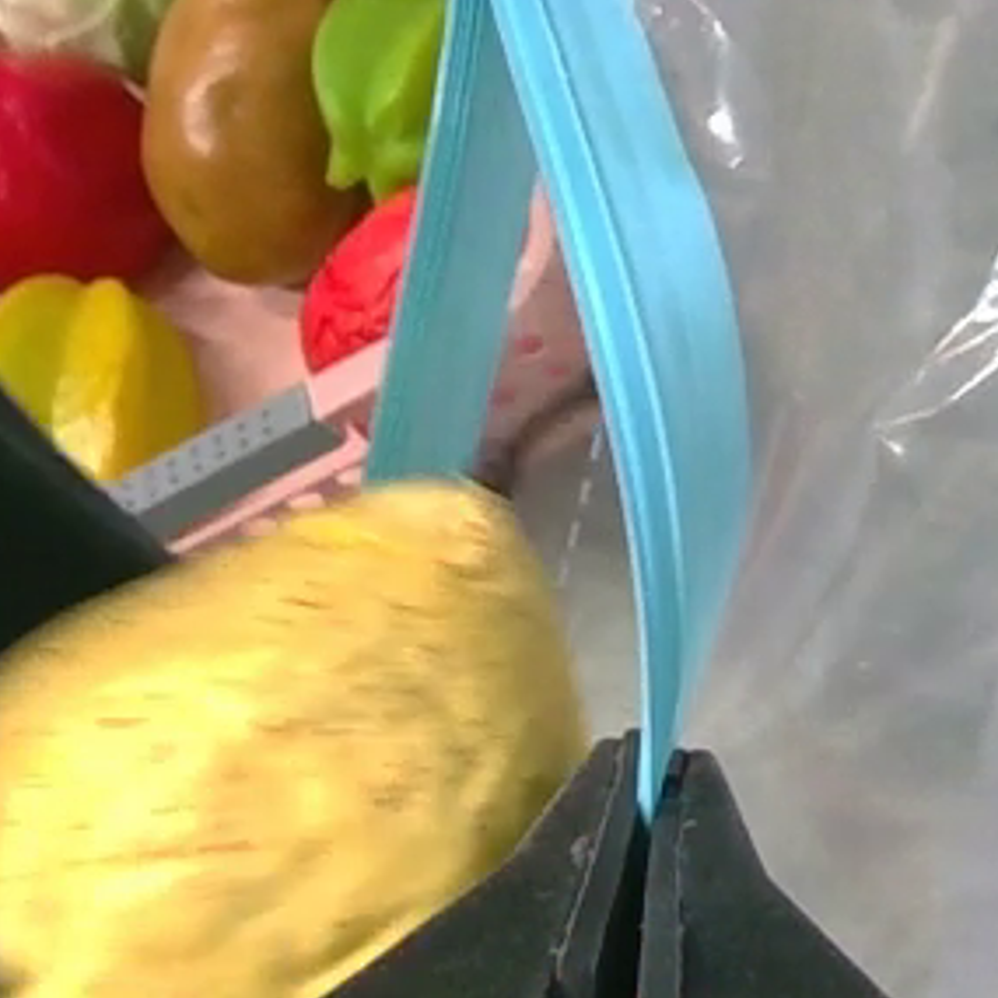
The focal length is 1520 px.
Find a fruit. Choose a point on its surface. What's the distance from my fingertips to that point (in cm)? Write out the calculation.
Where the fingertips would meet: pixel (651, 776), depth ≈ 14.9 cm
Fruit: pixel (19, 134), depth ≈ 42.2 cm
Ahead = object depth - fingertip depth = 42.2 - 14.9 = 27.3 cm
Right of the fingertips ≈ -18.7 cm
Down from the fingertips ≈ -14.4 cm
Straight-line distance = sqrt(ahead^2 + right^2 + down^2) = sqrt(27.3^2 + (-18.7)^2 + (-14.4)^2) = 36.1 cm
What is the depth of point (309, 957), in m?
0.123
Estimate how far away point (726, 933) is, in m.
0.094
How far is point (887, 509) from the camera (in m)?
0.355
